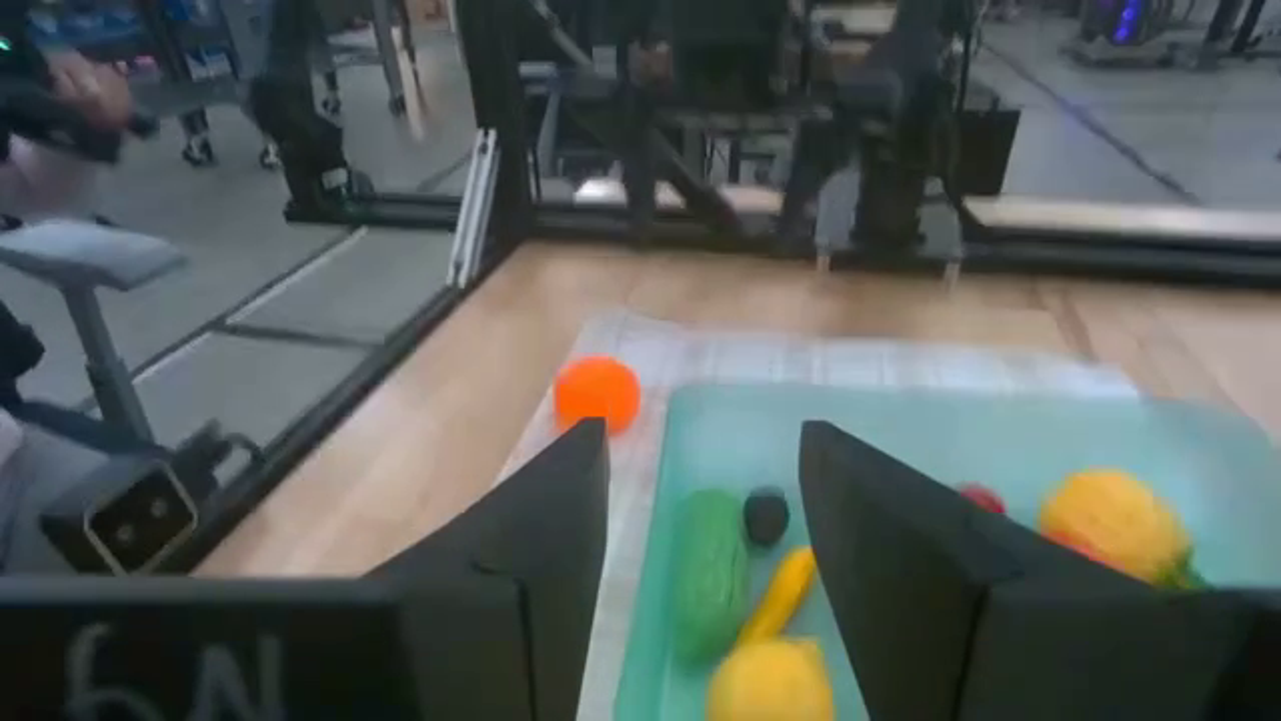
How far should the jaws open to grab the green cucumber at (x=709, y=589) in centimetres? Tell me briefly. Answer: About 3.1 centimeters.
